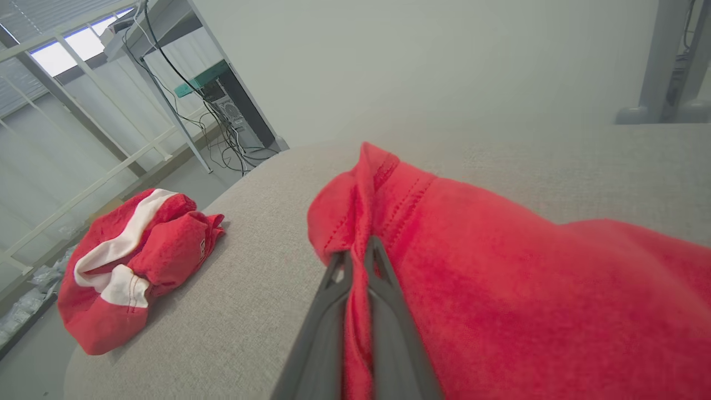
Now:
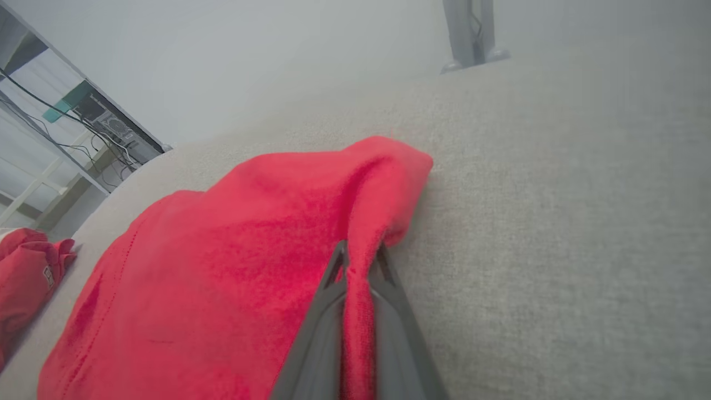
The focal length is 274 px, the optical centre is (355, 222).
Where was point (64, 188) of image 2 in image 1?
[170, 155]
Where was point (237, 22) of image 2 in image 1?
[398, 30]
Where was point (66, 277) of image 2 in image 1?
[215, 253]
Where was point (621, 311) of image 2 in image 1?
out of view
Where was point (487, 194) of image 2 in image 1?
out of view
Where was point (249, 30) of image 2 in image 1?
[408, 40]
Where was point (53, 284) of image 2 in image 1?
[202, 257]
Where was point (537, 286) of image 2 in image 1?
out of view
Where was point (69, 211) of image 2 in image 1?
[169, 176]
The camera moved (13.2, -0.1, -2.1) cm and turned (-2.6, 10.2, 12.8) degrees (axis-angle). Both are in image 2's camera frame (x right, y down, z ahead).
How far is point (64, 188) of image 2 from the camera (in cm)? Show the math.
In image 1: (170, 155)
Lens distortion: too large to triangulate
Depth ~ 178.7 cm
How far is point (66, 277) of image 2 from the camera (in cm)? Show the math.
In image 1: (215, 253)
Lens distortion: too large to triangulate
Depth ~ 30.4 cm
